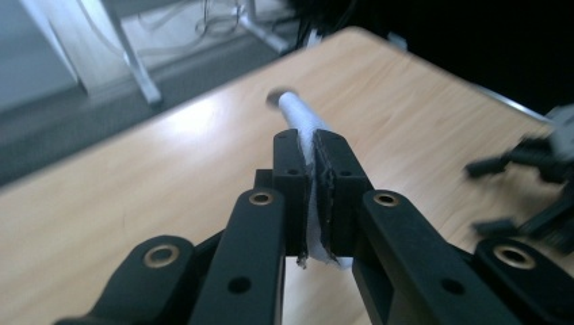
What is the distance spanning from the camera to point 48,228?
0.349 meters

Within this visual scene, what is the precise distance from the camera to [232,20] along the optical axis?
6.644 feet

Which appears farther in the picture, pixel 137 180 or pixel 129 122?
pixel 129 122

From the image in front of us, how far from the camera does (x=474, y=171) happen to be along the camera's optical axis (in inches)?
14.44

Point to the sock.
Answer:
(302, 115)

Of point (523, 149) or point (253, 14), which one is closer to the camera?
point (523, 149)

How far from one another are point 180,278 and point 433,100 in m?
0.503

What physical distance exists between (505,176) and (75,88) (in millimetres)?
1976

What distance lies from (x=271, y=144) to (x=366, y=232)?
354 mm

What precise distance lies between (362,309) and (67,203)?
37.4 cm

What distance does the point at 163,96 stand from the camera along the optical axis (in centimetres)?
153.9

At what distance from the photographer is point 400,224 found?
6.7cm

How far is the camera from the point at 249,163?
402mm

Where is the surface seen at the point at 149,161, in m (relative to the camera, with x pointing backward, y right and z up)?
(-0.409, -0.192, 0.001)

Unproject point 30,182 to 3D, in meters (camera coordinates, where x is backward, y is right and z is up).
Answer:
(-0.395, -0.348, -0.026)

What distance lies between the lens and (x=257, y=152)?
0.414 m

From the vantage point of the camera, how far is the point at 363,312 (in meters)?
0.279

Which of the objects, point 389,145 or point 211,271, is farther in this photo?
point 389,145
